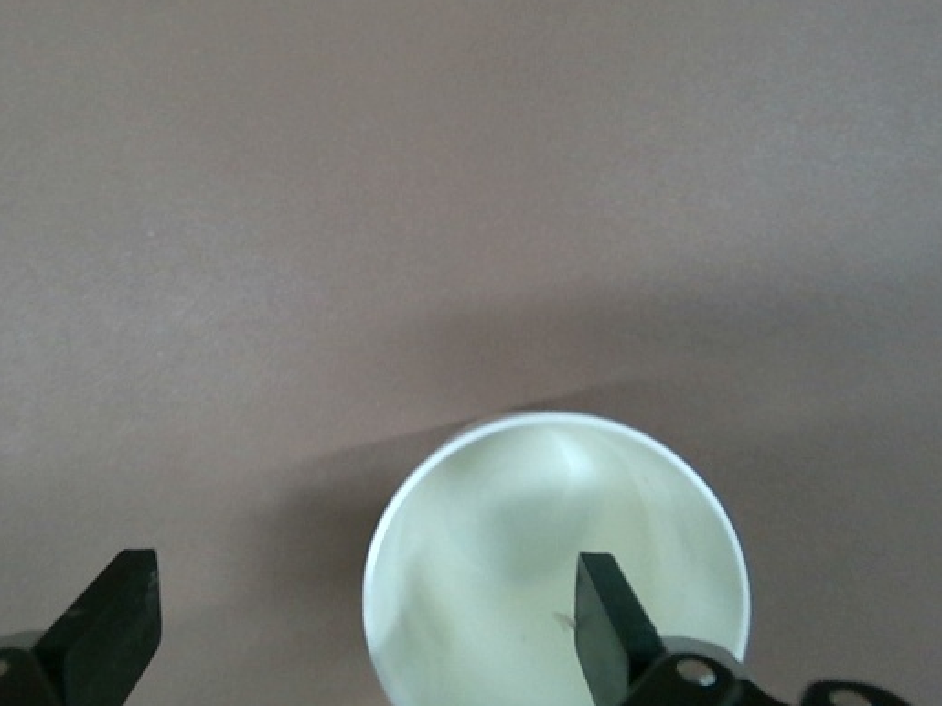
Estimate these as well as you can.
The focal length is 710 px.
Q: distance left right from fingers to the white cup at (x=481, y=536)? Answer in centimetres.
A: Right by 3.2 centimetres
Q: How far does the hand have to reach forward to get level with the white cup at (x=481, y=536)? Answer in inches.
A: 2.0 inches
